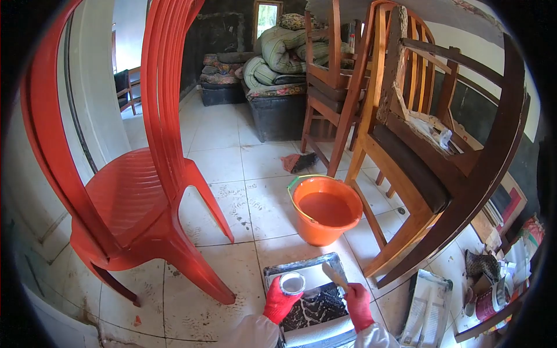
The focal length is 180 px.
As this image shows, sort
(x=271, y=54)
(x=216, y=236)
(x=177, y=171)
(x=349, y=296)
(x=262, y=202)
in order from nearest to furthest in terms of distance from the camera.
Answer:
(x=177, y=171)
(x=349, y=296)
(x=216, y=236)
(x=262, y=202)
(x=271, y=54)

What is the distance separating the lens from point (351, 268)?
0.623 m

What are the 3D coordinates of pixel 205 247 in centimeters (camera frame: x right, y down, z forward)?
(-30.4, 28.0, 67.4)

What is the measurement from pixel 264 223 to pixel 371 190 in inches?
27.05

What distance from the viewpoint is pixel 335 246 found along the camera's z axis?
0.706 m

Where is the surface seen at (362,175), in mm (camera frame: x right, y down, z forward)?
(562, -38, 1094)

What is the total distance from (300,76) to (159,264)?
4.278 ft

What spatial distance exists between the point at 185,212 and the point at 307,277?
62.7cm

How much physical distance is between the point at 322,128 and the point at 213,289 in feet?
4.135

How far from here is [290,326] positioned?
431mm

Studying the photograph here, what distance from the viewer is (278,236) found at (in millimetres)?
738

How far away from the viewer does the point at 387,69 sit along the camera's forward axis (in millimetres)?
407

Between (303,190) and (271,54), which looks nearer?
(303,190)

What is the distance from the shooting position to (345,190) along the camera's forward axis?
27.36 inches

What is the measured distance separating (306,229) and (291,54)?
1.123 metres

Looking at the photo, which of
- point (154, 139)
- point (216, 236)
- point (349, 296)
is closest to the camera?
point (154, 139)

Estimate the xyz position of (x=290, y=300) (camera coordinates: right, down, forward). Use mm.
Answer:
(32, 301, 378)

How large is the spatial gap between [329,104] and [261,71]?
645 millimetres

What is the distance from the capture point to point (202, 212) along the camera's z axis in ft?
2.643

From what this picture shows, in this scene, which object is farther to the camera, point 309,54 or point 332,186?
point 309,54

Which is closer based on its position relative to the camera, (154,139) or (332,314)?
(154,139)

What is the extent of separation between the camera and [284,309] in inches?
13.87

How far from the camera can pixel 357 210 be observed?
638mm
